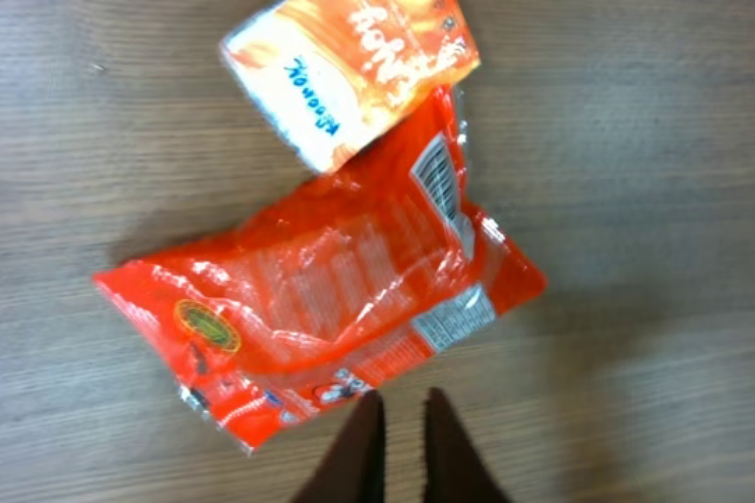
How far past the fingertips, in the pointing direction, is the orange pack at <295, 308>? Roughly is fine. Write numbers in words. Seven centimetres.
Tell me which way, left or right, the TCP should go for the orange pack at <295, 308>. Left.
